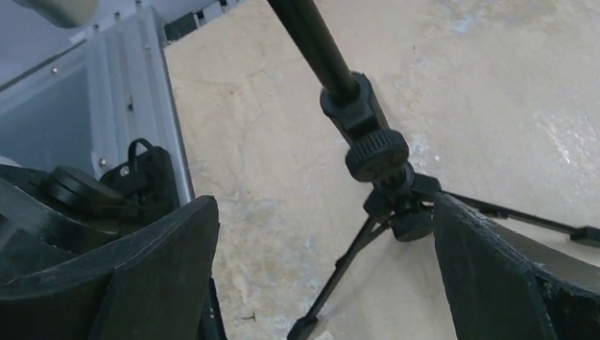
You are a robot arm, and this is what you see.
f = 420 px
Is a tripod stand in the frame? Answer: Yep.
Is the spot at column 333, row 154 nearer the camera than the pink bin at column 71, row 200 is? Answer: Not in the image.
